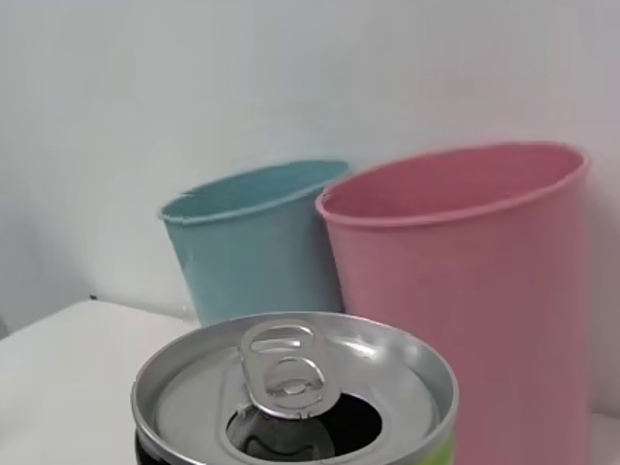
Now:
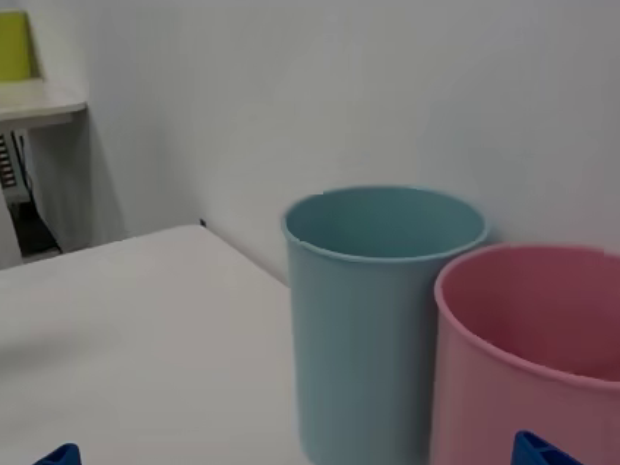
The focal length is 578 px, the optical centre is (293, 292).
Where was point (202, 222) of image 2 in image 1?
[92, 297]
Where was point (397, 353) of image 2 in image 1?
[305, 298]
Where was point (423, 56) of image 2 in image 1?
[249, 47]
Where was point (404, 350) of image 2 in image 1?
[311, 293]
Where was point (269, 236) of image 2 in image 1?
[161, 280]
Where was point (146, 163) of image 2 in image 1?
[20, 262]
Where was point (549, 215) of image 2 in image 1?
[399, 142]
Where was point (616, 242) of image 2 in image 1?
[460, 140]
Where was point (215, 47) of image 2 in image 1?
[58, 117]
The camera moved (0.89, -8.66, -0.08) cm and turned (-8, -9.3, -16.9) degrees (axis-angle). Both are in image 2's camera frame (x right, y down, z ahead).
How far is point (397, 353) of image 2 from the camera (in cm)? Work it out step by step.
Same point in image 1: (305, 298)
Lens distortion: small
Corrected for the turn = (305, 298) rotated by (8, 9.3, 16.9) degrees = (409, 235)
Disparity in y = 235 - 353 = -118 px
Pixels from centre = 235 - 292 = -57 px
Depth = (focal length · move down - pixels from centre · move ahead) / disparity = (578 · (-8.66) - (-57) · (-0.08)) / (-118) = (-5005.48 - 4.56) / (-118) = -5010.04 / (-118) = 42.5 cm
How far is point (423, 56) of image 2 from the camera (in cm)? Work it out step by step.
Same point in image 1: (249, 47)
Lens distortion: small
Corrected for the turn = (249, 47) rotated by (8, 9.3, 16.9) degrees = (434, -46)
Disparity in y = -46 - 56 = -102 px
Pixels from centre = -46 - 292 = -338 px
Depth = (focal length · move down - pixels from centre · move ahead) / disparity = (578 · (-8.66) - (-338) · (-0.08)) / (-102) = (-5005.48 - 27.04) / (-102) = -5032.52 / (-102) = 49.3 cm
